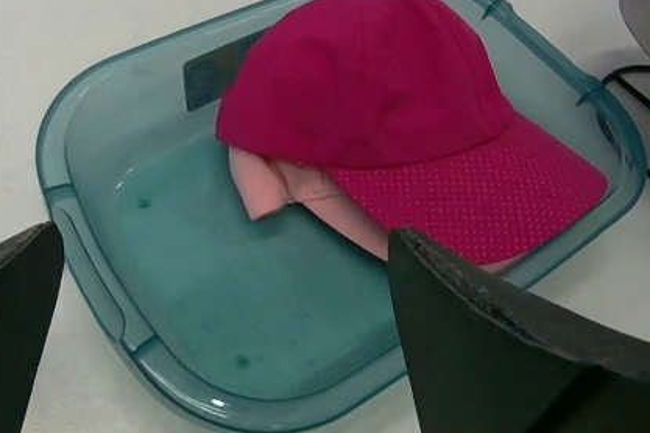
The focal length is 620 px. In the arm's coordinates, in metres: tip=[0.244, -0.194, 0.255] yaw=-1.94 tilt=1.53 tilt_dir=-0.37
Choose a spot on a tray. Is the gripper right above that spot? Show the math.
Tray: at (173, 307)
Where the gripper would land: (191, 411)
Offset right in the picture: about -0.012 m
Offset up in the picture: about 0.082 m
Picture right, in the arm's axes = (cos(yaw), sin(yaw)) = (cos(-1.94), sin(-1.94)) = (-0.361, -0.933)
Picture up, in the arm's axes = (-sin(yaw), cos(yaw)) = (0.933, -0.361)
Move = offset right * picture right + offset up * picture up = -0.012 * (-0.361, -0.933) + 0.082 * (0.933, -0.361) = (0.081, -0.018) m
Goal = tip + move = (0.244, -0.194) + (0.081, -0.018) = (0.325, -0.212) m
Distance to move = sqrt(0.081^2 + (-0.018)^2) = 0.083 m
Lined up (within 0.02 m)? 0.083 >= 0.02, so no
